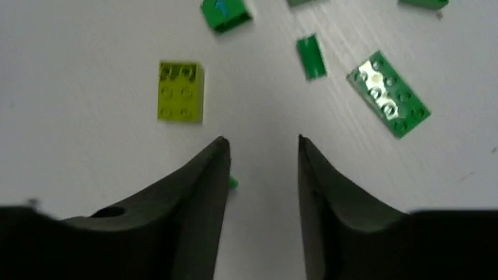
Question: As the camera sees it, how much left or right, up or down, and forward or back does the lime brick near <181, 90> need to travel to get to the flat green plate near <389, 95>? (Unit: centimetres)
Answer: 16.0 cm right, 0.4 cm down and 0.3 cm back.

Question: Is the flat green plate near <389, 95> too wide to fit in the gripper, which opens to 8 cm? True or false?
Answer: False.

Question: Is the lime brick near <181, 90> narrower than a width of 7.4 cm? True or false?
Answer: True.

